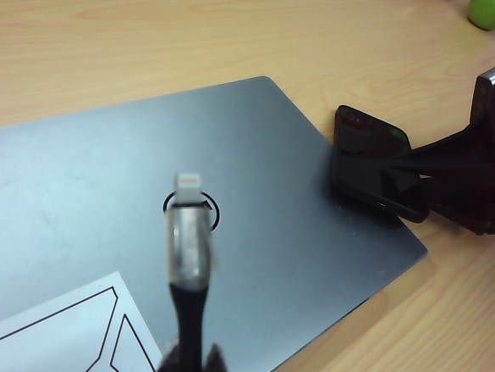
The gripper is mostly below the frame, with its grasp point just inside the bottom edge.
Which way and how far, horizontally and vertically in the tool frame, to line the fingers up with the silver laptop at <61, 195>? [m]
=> 0.101 meters left; 0.035 meters down.
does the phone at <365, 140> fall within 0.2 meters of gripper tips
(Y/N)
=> N.
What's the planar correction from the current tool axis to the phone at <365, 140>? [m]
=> 0.137 meters right; 0.047 meters down.
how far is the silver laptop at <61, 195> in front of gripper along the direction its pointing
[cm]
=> Around 15.3 centimeters.
